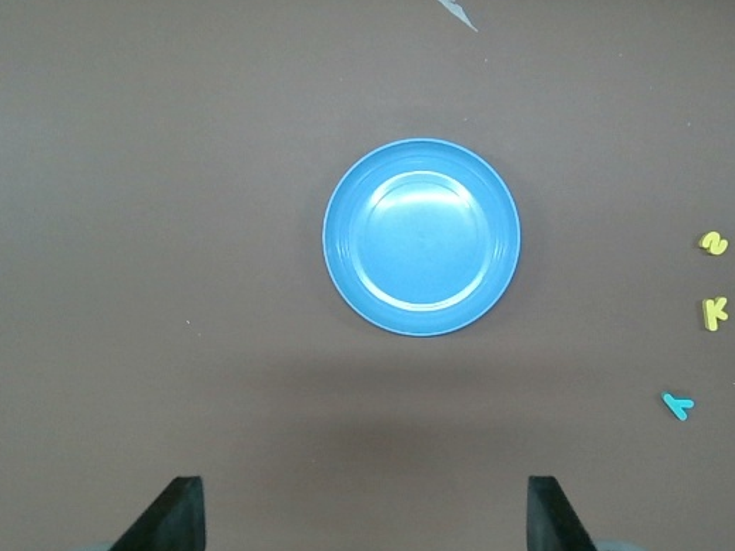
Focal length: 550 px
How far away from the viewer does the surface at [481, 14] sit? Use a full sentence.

Relative to the camera, the surface at [481, 14] sits at a depth of 0.551 meters.

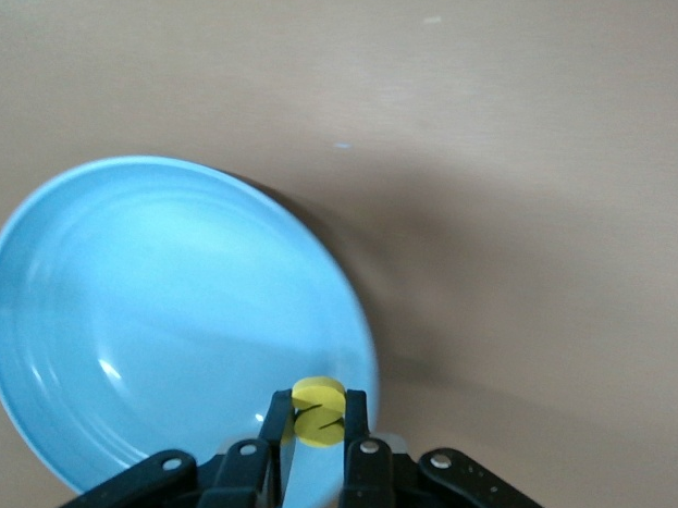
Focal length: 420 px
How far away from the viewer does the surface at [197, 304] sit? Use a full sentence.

Relative to the camera, the surface at [197, 304] sits at a depth of 0.205 meters.

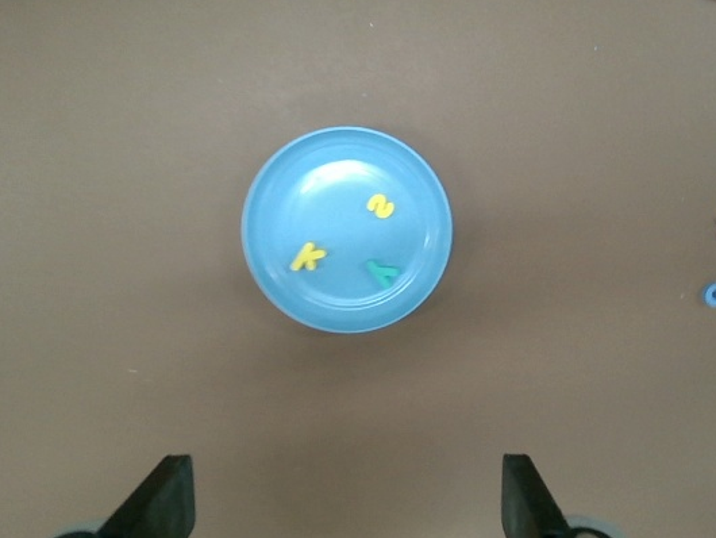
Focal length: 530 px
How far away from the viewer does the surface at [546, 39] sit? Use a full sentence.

Relative to the camera, the surface at [546, 39] sits at a depth of 0.490 meters.

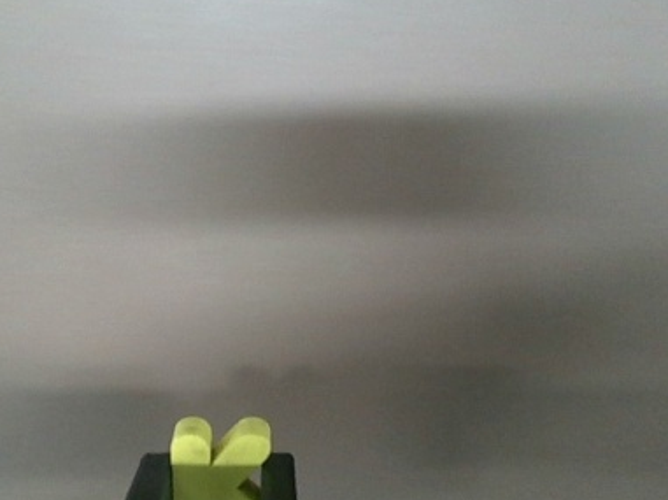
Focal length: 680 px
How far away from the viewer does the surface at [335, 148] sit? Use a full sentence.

Relative to the camera, the surface at [335, 148] sits at a depth of 0.181 meters.

